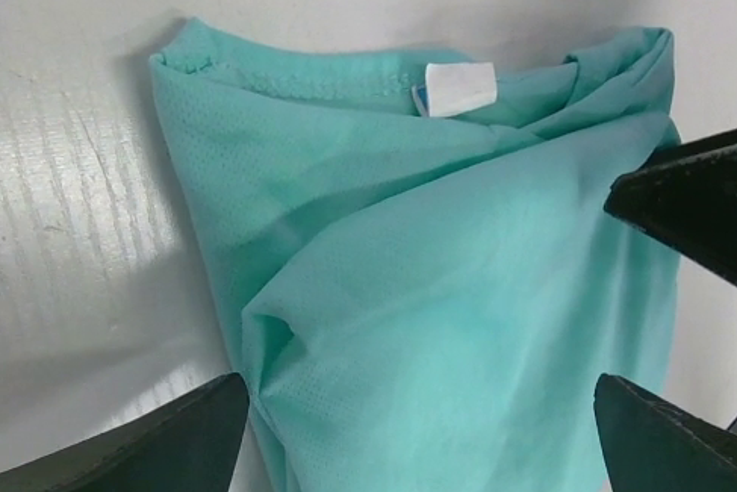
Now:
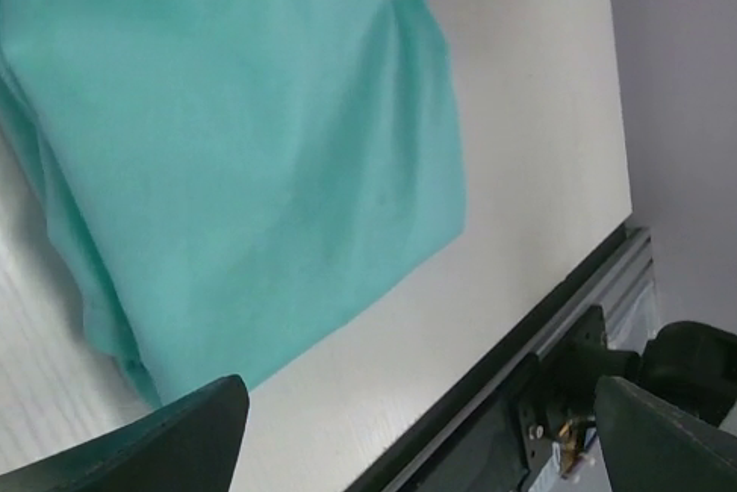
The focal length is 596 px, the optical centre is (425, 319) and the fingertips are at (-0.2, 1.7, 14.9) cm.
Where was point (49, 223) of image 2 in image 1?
out of view
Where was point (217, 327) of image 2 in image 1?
out of view
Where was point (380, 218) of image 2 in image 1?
[592, 443]
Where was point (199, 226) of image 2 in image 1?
out of view
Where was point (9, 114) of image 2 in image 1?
[266, 437]
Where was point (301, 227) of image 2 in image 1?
[514, 477]
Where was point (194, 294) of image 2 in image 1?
out of view
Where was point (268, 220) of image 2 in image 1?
[485, 473]
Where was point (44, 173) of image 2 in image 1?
[287, 488]
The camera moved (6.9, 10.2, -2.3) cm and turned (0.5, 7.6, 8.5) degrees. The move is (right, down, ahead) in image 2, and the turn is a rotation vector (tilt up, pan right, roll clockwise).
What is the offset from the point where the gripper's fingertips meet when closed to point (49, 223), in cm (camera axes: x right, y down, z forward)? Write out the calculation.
Match in image 1: out of view, so can't triangulate
Estimated depth ≈ 19.1 cm
Right of the camera ≈ -12.2 cm
Down from the camera ≈ -3.1 cm
From the fingertips = (right, down, depth) − fingertips = (-12.2, -3.1, 19.1) − (-0.2, 1.7, 14.9) = (-12.0, -4.8, 4.2) cm
Is that point where the fingertips would close? no
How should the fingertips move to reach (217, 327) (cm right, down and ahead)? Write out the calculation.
Match in image 1: out of view, so can't triangulate
Estimated depth ≈ 22.9 cm
Right of the camera = (x − centre x) × depth / focal length = (217 − 425) × 22.9 / 596 = -8.0 cm
Down from the camera = (y − centre y) × depth / focal length = (327 − 319) × 22.9 / 596 = 0.3 cm
From the fingertips = (right, down, depth) − fingertips = (-8.0, 0.3, 22.9) − (-0.2, 1.7, 14.9) = (-7.8, -1.4, 8.0) cm
Is that point where the fingertips would close? no
